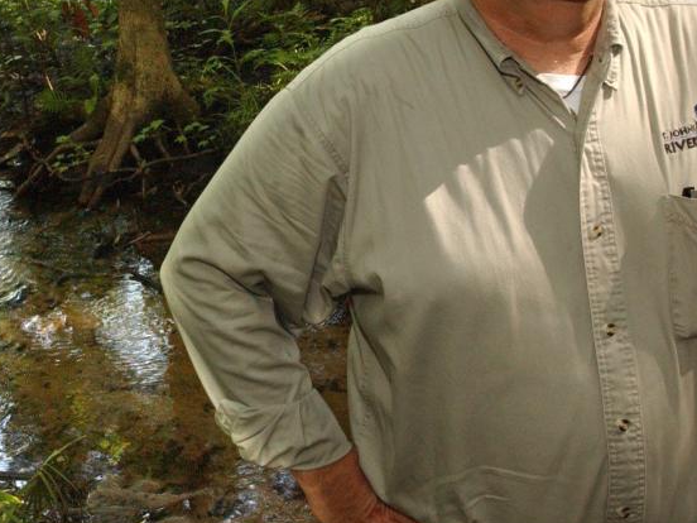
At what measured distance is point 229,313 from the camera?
5.60 ft

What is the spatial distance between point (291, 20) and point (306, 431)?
711 centimetres

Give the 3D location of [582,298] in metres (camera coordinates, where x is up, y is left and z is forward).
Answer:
(-0.06, -0.38, 1.69)

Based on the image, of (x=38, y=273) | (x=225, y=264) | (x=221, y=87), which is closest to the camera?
(x=225, y=264)

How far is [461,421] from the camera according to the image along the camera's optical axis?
67.0 inches

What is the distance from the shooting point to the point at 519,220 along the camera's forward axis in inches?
65.4

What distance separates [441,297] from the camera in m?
1.61

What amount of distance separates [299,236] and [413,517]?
1.87 ft

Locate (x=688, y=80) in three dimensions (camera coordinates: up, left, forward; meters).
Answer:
(0.33, -0.60, 1.80)

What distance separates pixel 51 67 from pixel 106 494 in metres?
5.60

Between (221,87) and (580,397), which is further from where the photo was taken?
(221,87)

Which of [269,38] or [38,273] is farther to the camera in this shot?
[269,38]

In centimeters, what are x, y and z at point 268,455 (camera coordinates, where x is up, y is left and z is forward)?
(-35, 15, 176)

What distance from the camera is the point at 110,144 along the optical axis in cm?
736

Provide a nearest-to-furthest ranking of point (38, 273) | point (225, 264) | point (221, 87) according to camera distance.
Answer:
1. point (225, 264)
2. point (38, 273)
3. point (221, 87)

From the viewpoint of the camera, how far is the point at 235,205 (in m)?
1.68

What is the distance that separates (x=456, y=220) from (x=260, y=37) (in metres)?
7.21

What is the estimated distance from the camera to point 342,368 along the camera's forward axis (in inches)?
206

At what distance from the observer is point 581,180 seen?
169cm

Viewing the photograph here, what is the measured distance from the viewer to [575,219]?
5.53ft

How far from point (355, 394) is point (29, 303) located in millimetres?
4718

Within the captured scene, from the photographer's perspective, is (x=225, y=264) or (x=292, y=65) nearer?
(x=225, y=264)

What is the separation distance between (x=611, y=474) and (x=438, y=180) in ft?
1.89
